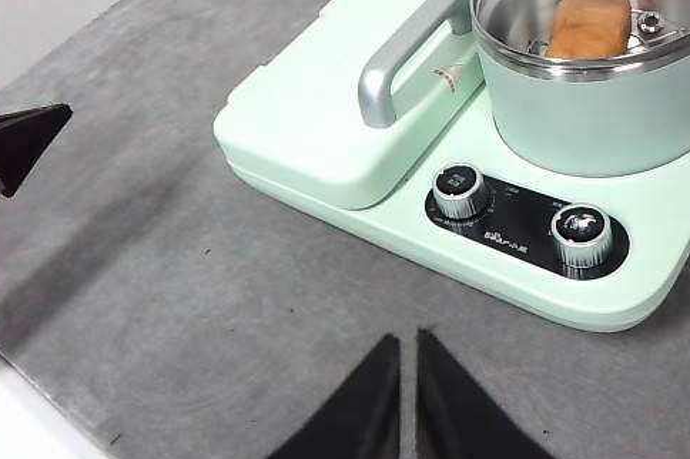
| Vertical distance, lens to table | 37.0 cm |
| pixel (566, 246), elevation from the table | 6.9 cm |
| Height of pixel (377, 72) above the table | 12.2 cm |
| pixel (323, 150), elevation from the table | 8.7 cm |
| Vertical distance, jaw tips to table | 26.1 cm |
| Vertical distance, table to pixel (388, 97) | 10.7 cm |
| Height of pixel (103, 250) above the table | 0.0 cm |
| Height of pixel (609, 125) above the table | 9.9 cm |
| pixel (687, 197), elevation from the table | 5.5 cm |
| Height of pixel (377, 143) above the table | 8.7 cm |
